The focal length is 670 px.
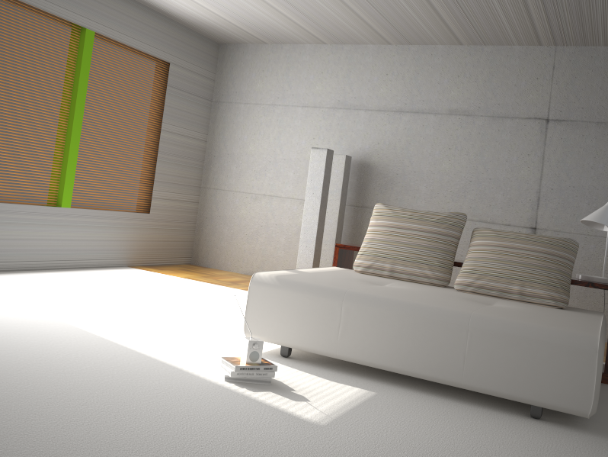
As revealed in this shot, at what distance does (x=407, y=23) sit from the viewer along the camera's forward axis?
7.32 metres

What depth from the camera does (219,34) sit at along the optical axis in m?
8.83

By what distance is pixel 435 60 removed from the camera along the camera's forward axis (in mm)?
8092

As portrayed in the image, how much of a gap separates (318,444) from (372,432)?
373 millimetres

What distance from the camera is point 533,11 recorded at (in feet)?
21.1

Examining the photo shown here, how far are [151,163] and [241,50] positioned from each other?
2048 millimetres

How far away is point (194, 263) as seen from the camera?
9.43 m

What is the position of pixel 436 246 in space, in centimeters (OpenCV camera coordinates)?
(105, 14, 541)

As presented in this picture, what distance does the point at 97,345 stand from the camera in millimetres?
4108

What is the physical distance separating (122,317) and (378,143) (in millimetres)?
4356

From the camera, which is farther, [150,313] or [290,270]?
[150,313]

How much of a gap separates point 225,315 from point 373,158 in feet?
11.3

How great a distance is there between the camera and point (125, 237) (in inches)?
318

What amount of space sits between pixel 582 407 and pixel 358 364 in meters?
1.44

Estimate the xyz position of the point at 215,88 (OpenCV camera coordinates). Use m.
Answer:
(-1.25, -1.98, 9.37)

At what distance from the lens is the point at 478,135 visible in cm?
787

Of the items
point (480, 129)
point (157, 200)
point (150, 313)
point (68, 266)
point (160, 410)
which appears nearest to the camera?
point (160, 410)

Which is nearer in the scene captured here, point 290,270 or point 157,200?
point 290,270

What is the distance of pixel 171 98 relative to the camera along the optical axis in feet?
28.0

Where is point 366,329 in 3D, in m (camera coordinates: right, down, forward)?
(0.38, 0.61, 4.19)

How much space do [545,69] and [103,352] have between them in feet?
19.3

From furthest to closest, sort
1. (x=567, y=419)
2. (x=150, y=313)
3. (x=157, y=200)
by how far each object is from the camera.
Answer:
(x=157, y=200) > (x=150, y=313) > (x=567, y=419)

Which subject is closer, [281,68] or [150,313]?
[150,313]
